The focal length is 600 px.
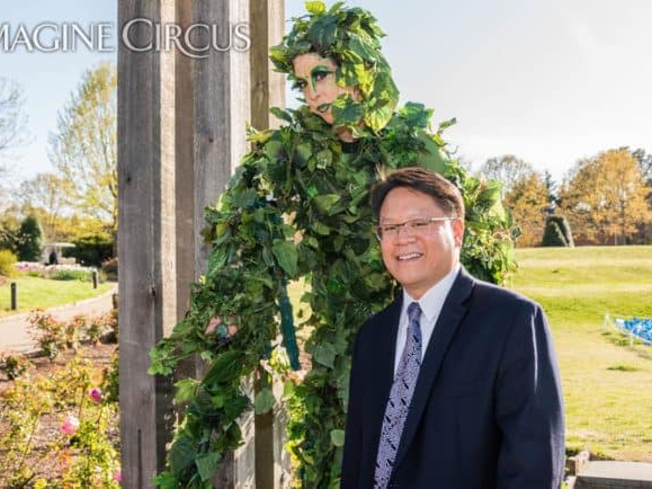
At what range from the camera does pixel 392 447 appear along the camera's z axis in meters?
1.22

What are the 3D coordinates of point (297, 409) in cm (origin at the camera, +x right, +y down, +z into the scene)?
(-9, 54, 198)

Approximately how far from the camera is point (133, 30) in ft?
5.66

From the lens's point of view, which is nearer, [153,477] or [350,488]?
[350,488]

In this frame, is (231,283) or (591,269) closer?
(231,283)

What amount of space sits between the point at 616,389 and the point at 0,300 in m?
12.8

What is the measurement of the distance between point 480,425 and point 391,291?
0.68m

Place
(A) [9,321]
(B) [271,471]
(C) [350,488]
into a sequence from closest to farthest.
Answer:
(C) [350,488], (B) [271,471], (A) [9,321]

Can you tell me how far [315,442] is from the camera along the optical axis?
1.84 meters

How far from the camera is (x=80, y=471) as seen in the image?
2.91 meters

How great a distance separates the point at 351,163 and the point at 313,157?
11cm

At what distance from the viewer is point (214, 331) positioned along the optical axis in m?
1.56

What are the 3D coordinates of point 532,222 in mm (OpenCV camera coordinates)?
(9844, -1050, 28687)

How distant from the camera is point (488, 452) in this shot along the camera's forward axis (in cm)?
109

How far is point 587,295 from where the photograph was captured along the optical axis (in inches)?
498

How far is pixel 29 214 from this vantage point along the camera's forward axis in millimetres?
22261

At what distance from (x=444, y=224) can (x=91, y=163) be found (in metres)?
14.3

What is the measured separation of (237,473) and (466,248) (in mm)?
970

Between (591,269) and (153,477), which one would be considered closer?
(153,477)

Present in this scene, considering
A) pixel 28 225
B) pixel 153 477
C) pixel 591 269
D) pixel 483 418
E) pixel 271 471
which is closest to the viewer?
pixel 483 418

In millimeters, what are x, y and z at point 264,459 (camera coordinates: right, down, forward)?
(-214, 739, 2065)

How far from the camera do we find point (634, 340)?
8427 mm

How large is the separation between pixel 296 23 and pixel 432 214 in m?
0.78
